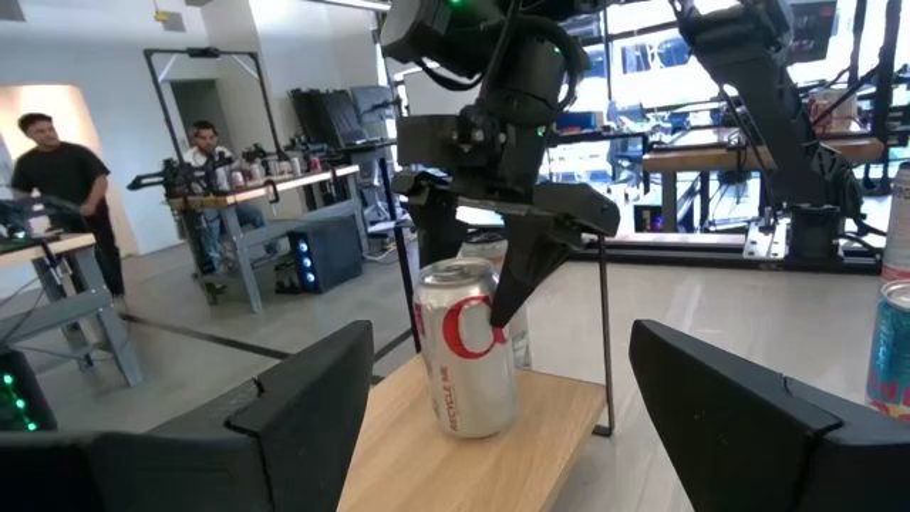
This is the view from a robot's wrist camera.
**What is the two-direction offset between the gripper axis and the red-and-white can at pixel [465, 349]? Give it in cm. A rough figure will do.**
1 left; 11 down

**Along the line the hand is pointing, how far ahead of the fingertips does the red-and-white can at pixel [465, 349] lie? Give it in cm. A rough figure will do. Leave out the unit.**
18

